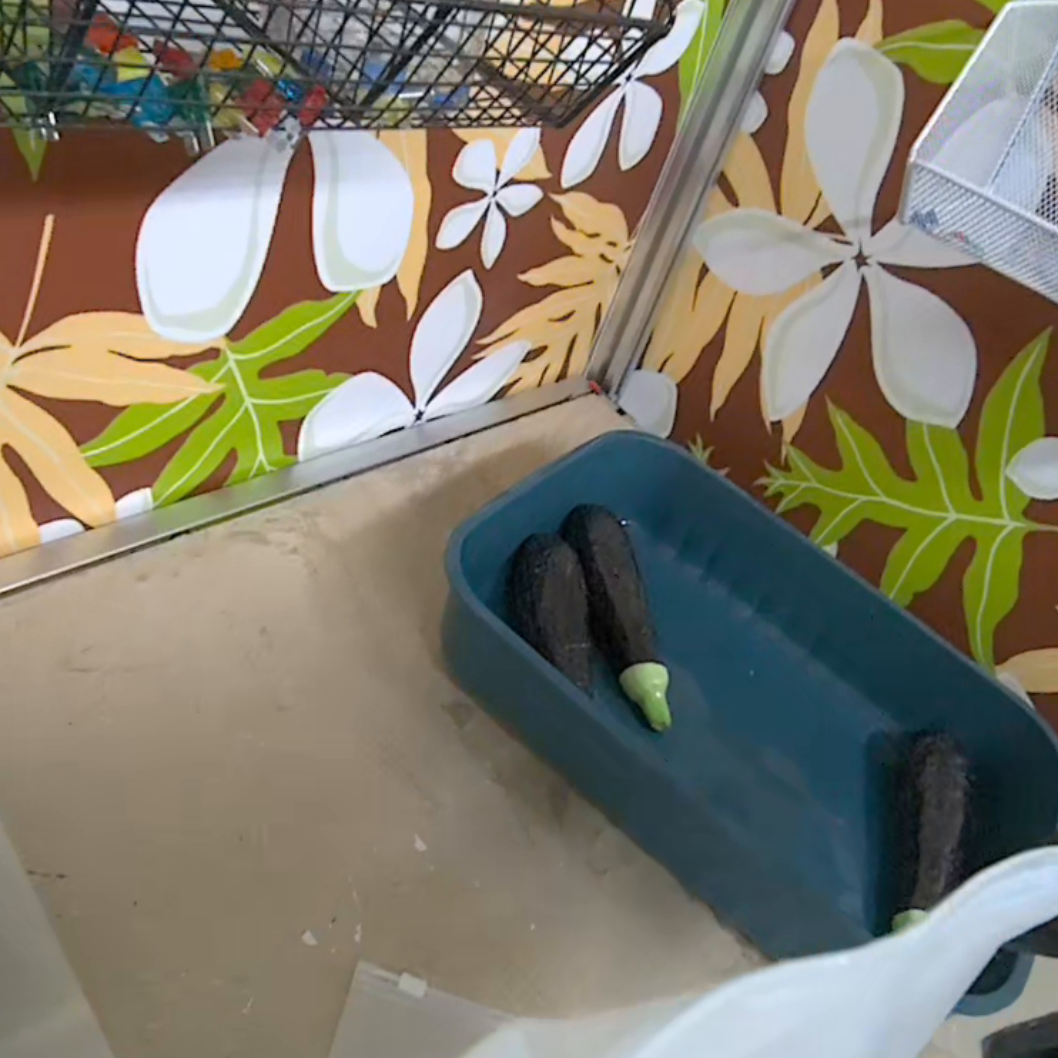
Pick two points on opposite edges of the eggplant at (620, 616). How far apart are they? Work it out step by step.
True span: about 14.9 cm
Edge pixels: (586, 504), (654, 729)
Span in pixels = sqrt((654 - 586)^2 + (729 - 504)^2) = 235 px
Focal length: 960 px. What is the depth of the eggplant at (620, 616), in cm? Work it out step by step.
Depth = focal length * true span / span in pixels = 960 * 14.9 / 235 = 60.9 cm
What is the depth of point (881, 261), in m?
0.71
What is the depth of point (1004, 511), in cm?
71.0
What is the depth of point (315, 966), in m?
0.41
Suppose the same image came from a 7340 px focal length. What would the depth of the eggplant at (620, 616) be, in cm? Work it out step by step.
Depth = focal length * true span / span in pixels = 7340 * 14.9 / 235 = 465.4 cm
